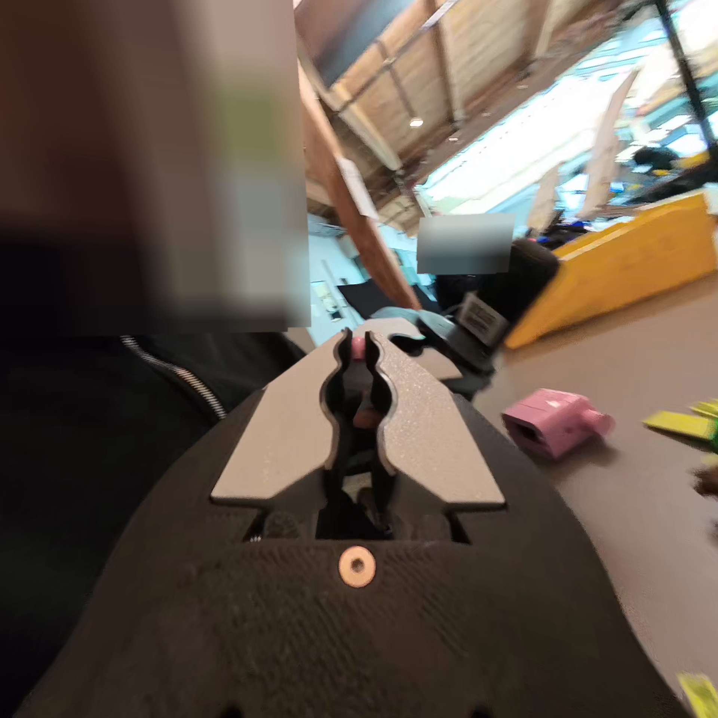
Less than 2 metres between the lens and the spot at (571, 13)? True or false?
False.
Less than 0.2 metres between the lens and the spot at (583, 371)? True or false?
False.
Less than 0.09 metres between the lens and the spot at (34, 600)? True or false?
False.
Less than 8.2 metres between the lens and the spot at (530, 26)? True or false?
True.
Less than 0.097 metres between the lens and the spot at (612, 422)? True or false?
False.
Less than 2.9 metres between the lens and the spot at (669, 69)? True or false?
False.
